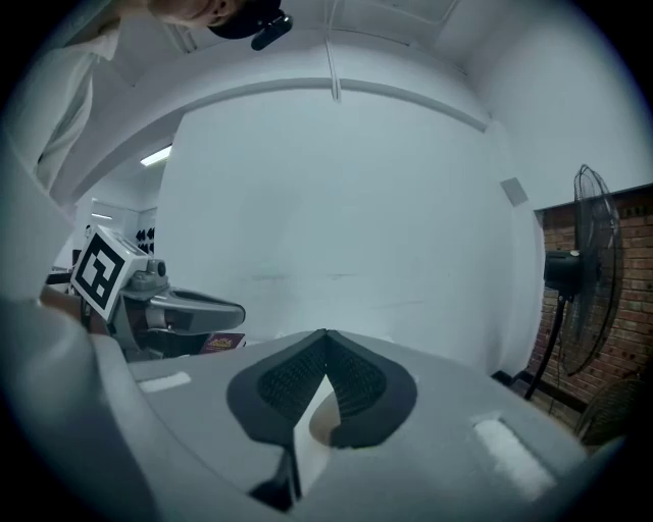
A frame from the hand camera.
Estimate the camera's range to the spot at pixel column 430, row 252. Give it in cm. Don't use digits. sixty-five centimetres
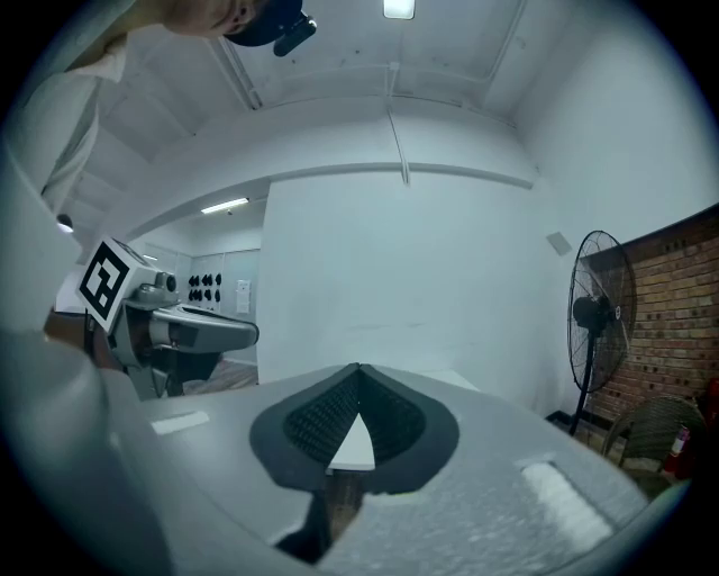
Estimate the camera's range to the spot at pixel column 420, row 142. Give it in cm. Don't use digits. one hundred three centimetres
